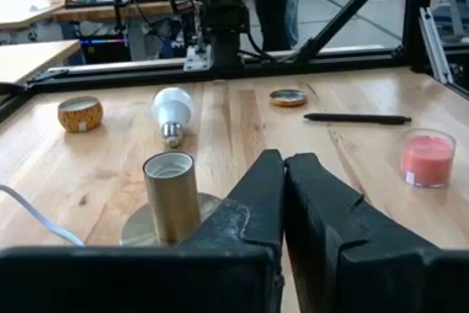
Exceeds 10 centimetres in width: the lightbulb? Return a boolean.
false
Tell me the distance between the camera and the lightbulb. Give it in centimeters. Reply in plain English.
The lightbulb is at a depth of 52.5 centimetres.
